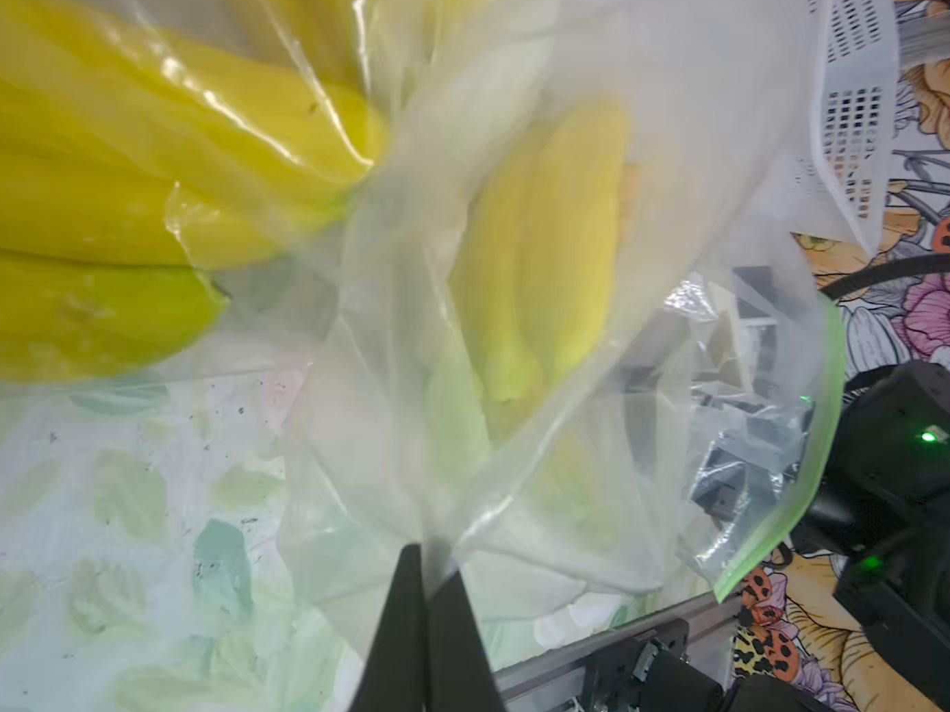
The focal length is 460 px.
[INFO] the yellow banana at (17, 328) distance from fingertips: 127 mm
